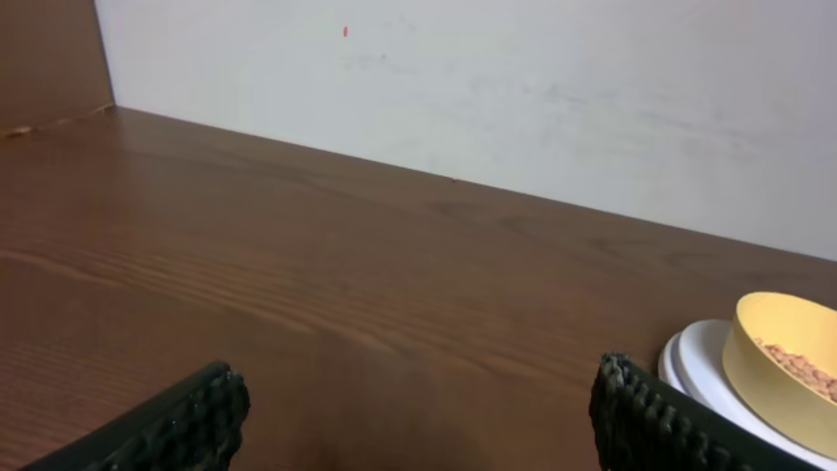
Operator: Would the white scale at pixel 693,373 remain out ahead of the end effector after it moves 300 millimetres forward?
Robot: no
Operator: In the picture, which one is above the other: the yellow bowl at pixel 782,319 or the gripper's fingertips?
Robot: the yellow bowl at pixel 782,319
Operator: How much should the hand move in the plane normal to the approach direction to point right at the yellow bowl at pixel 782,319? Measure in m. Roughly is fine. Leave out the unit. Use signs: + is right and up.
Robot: [+0.28, -0.13]
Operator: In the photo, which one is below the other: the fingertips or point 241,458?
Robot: point 241,458
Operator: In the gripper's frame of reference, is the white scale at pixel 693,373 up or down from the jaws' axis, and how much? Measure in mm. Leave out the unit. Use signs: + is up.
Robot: -151
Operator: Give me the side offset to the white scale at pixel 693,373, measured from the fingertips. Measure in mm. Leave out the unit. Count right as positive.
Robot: +198
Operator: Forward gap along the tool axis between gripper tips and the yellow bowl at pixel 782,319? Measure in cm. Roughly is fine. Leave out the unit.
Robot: 19
